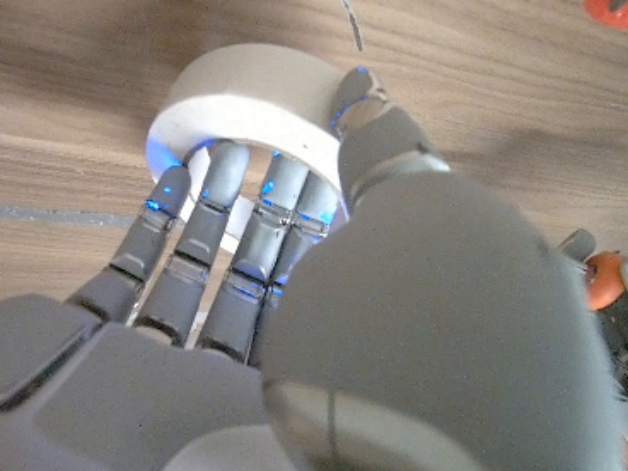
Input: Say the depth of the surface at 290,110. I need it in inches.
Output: 4.8 inches.
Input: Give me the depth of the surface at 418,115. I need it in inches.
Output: 10.1 inches.
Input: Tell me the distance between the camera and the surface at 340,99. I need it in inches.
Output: 4.8 inches.
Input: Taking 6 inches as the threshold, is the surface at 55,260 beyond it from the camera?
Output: Yep.
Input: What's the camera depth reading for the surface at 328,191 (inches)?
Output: 6.0 inches.
